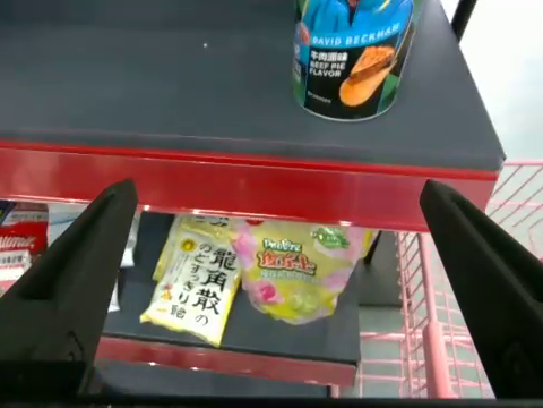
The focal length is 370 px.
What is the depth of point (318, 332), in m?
0.561
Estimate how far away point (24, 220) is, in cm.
66.5
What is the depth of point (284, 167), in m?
0.212
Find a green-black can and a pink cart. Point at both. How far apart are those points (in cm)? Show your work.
Green-black can: at (354, 57), depth ≈ 19.0 cm
Pink cart: at (437, 349), depth ≈ 34.0 cm
Gap across the image ≈ 23.8 cm
Depth gap = 34.0 − 19.0 = 15.0 cm
Straight-line distance = √(gap across the image² + depth gap²) = √(23.8² + 15.0²) = 28.1 cm
